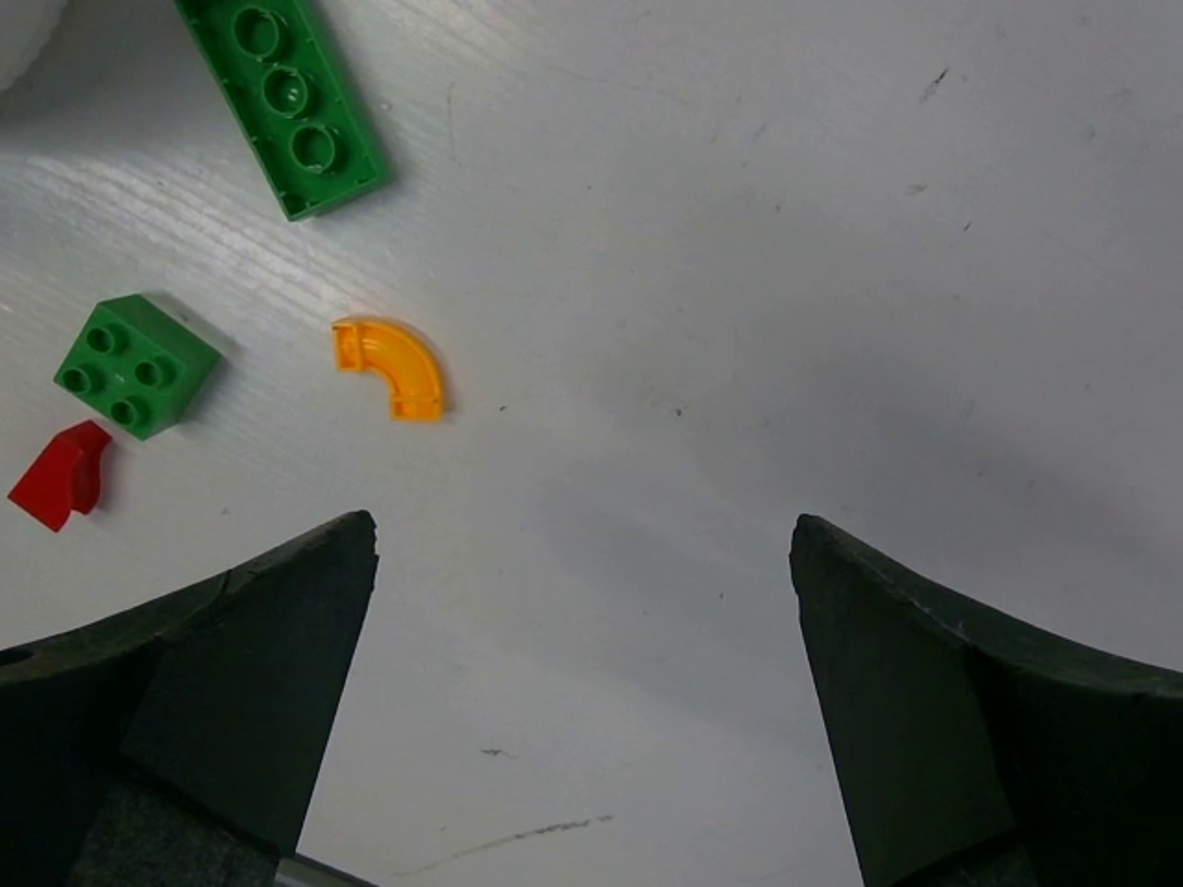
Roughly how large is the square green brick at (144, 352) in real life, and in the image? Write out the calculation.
Real size ≈ 3.7 cm
Edge pixels: (101, 415), (170, 316)
Apparent size = sqrt((170 - 101)^2 + (415 - 316)^2) = 121 px
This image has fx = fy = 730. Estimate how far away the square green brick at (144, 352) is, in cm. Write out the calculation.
Distance = focal length * real size / apparent size = 730 * 3.7 / 121 = 22.3 cm
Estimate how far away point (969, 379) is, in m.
0.238
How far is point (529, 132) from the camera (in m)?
0.214
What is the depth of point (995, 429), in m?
0.243
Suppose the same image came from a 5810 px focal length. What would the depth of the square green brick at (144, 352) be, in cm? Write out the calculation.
Distance = focal length * real size / apparent size = 5810 * 3.7 / 121 = 177.7 cm
